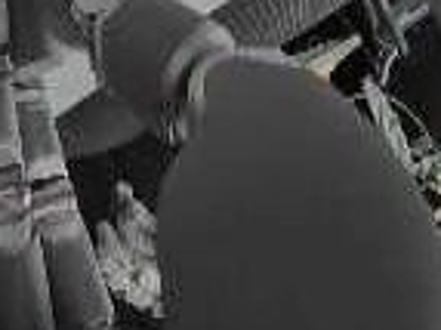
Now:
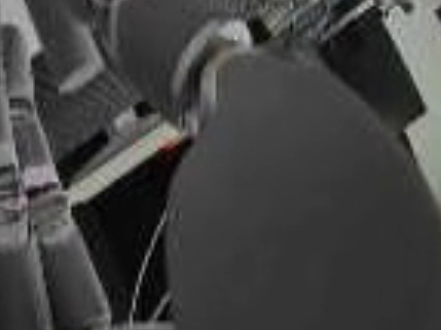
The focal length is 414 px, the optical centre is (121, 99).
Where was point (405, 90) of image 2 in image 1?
out of view
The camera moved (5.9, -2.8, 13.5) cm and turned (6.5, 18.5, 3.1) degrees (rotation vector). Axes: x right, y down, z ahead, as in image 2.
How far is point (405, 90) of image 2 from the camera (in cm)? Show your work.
In image 1: out of view, so can't triangulate
Depth ~ 105.6 cm
